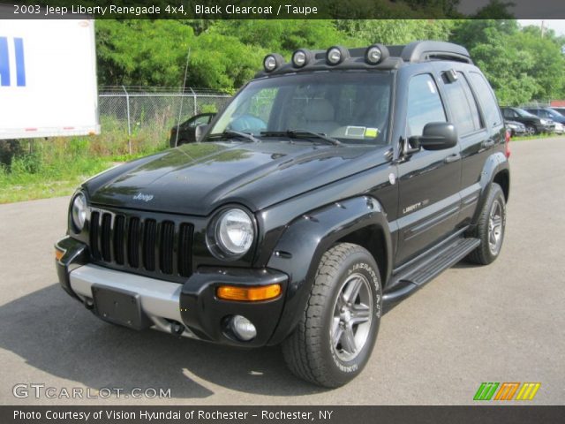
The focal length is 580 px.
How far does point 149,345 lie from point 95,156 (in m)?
12.5

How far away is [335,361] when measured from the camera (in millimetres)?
3373

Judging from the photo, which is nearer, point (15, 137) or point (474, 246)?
point (474, 246)

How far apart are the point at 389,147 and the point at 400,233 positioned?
0.61 meters

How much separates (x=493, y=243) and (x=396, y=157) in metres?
2.55

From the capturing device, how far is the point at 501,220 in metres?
6.23

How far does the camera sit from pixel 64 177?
12.4m

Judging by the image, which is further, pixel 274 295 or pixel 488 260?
pixel 488 260

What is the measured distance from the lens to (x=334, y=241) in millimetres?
3334

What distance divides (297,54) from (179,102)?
14998 millimetres

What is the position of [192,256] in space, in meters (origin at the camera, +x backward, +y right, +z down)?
(-3.17, -0.49, 0.24)

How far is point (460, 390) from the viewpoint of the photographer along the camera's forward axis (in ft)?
11.4

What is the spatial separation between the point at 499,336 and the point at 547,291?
127cm

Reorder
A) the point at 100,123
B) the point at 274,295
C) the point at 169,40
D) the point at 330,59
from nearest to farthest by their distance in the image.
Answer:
the point at 274,295
the point at 330,59
the point at 100,123
the point at 169,40

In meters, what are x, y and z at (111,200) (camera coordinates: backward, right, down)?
(-3.57, -1.05, -0.07)

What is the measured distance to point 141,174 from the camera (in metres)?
3.82

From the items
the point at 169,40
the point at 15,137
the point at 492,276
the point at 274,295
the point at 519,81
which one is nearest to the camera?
the point at 274,295

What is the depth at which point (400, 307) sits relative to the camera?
4852 millimetres

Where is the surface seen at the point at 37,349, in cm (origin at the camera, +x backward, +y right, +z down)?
(-405, -172, 96)

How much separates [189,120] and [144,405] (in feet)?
42.4

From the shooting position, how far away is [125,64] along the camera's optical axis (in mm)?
20344

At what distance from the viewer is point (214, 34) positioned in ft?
71.6

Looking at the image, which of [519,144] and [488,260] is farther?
[519,144]
